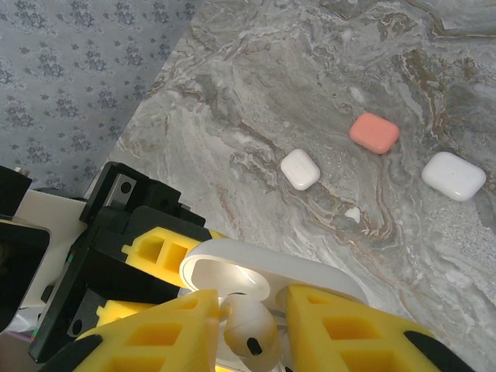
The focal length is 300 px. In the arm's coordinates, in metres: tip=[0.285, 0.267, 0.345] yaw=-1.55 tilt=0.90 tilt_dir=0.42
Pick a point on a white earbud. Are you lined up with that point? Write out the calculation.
White earbud: at (249, 328)
Spot straight below the gripper: (252, 300)
Offset right in the picture ≈ 0.001 m
Offset up in the picture ≈ -0.008 m
Picture right, in the arm's axes = (cos(yaw), sin(yaw)) = (cos(-1.55), sin(-1.55)) = (0.021, -1.000)
Picture up, in the arm's axes = (-sin(yaw), cos(yaw)) = (1.000, 0.021)
Move = offset right × picture right + offset up × picture up = 0.001 × (0.021, -1.000) + (-0.008) × (1.000, 0.021) = (-0.008, -0.001) m
New position = tip + move = (0.285, 0.267) + (-0.008, -0.001) = (0.277, 0.266) m
Distance to move = √((-0.008)² + (-0.001)²) = 0.008 m
Lined up (within 0.02 m)? 0.008 < 0.02, so yes
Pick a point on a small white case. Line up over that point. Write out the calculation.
Small white case: at (299, 169)
Spot straight below the gripper: (252, 300)
Offset right in the picture ≈ -0.070 m, ignoring height (the point only appears right of the landing spot because of the viewpoint)
Offset up in the picture ≈ 0.173 m
Picture right, in the arm's axes = (cos(yaw), sin(yaw)) = (cos(-1.55), sin(-1.55)) = (0.021, -1.000)
Picture up, in the arm's axes = (-sin(yaw), cos(yaw)) = (1.000, 0.021)
Move = offset right × picture right + offset up × picture up = -0.070 × (0.021, -1.000) + 0.173 × (1.000, 0.021) = (0.172, 0.074) m
New position = tip + move = (0.285, 0.267) + (0.172, 0.074) = (0.457, 0.341) m
Distance to move = √(0.172² + 0.074²) = 0.187 m
Already lined up (within 0.02 m)? 0.187 ≥ 0.02, so no
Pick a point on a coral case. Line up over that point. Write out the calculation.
Coral case: at (374, 132)
Spot straight below the gripper: (252, 300)
Offset right in the picture ≈ 0.036 m
Offset up in the picture ≈ 0.204 m
Picture right, in the arm's axes = (cos(yaw), sin(yaw)) = (cos(-1.55), sin(-1.55)) = (0.021, -1.000)
Picture up, in the arm's axes = (-sin(yaw), cos(yaw)) = (1.000, 0.021)
Move = offset right × picture right + offset up × picture up = 0.036 × (0.021, -1.000) + 0.204 × (1.000, 0.021) = (0.205, -0.032) m
New position = tip + move = (0.285, 0.267) + (0.205, -0.032) = (0.490, 0.235) m
Distance to move = √(0.205² + (-0.032)²) = 0.207 m
Already lined up (within 0.02 m)? 0.207 ≥ 0.02, so no
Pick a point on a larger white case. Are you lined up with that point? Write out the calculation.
Larger white case: at (452, 175)
Spot straight below the gripper: (252, 300)
Offset right in the picture ≈ 0.110 m
Offset up in the picture ≈ 0.129 m
Picture right, in the arm's axes = (cos(yaw), sin(yaw)) = (cos(-1.55), sin(-1.55)) = (0.021, -1.000)
Picture up, in the arm's axes = (-sin(yaw), cos(yaw)) = (1.000, 0.021)
Move = offset right × picture right + offset up × picture up = 0.110 × (0.021, -1.000) + 0.129 × (1.000, 0.021) = (0.131, -0.107) m
New position = tip + move = (0.285, 0.267) + (0.131, -0.107) = (0.416, 0.160) m
Distance to move = √(0.131² + (-0.107)²) = 0.169 m
Lined up (within 0.02 m)? 0.169 ≥ 0.02, so no
